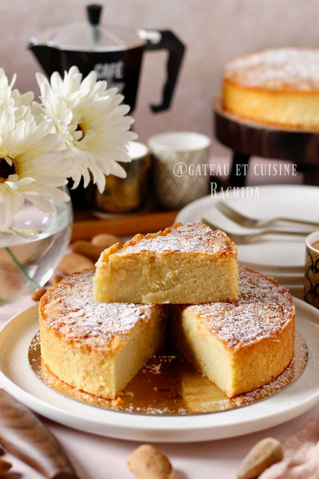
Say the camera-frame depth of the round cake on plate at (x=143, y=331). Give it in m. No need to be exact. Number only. 0.65
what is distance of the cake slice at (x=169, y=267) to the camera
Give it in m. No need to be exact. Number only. 0.67
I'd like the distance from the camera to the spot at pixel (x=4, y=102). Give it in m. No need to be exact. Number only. 0.63
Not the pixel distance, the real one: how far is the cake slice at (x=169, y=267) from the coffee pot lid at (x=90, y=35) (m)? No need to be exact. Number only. 0.34
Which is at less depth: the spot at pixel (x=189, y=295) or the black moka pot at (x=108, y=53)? spot at pixel (x=189, y=295)
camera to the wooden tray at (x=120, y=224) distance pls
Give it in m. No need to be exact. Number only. 0.89
